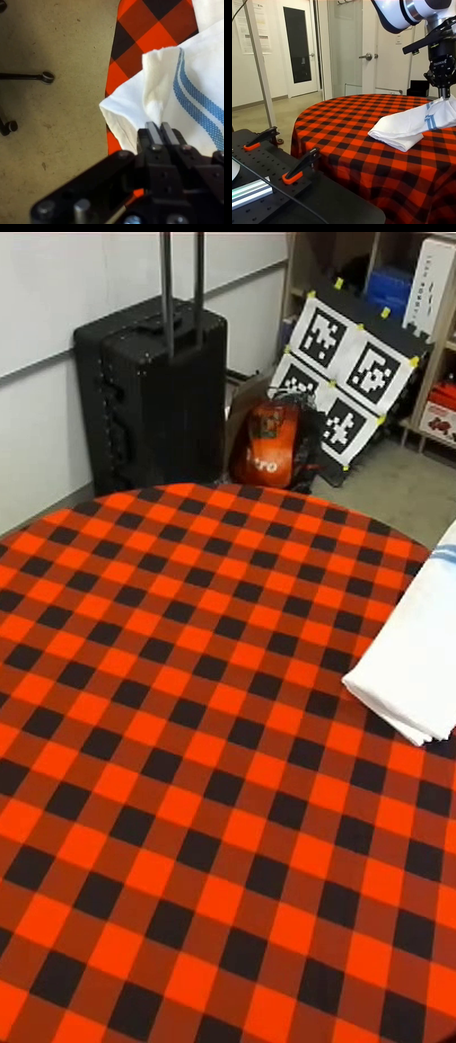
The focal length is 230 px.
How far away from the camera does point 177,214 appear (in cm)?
7.4

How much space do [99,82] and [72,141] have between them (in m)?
0.378

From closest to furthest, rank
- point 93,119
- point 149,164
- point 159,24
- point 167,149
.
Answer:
point 149,164
point 167,149
point 159,24
point 93,119

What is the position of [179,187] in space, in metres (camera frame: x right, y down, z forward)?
(0.027, 0.030, 0.091)

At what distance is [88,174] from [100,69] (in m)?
1.043

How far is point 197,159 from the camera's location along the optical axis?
0.118 m

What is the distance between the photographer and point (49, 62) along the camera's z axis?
1.183 meters

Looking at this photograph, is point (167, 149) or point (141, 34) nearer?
point (167, 149)

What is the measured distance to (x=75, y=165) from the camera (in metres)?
1.333

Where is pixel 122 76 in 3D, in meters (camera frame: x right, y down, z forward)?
(0.016, -0.053, 0.343)

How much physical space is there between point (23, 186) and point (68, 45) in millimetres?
965

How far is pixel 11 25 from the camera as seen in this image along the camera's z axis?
117.7 cm

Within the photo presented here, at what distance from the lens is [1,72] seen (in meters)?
1.281

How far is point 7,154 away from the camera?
1.455 metres

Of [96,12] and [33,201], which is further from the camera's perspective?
[33,201]

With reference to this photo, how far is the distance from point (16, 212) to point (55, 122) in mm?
782

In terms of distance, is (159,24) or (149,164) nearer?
(149,164)

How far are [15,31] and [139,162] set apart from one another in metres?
1.258

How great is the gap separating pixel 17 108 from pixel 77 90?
0.410 metres

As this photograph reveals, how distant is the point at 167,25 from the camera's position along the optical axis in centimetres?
30.5

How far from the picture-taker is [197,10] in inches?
11.02

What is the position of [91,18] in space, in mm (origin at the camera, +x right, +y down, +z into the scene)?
(-94, -433, 1054)

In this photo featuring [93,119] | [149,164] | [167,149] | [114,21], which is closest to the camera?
[149,164]
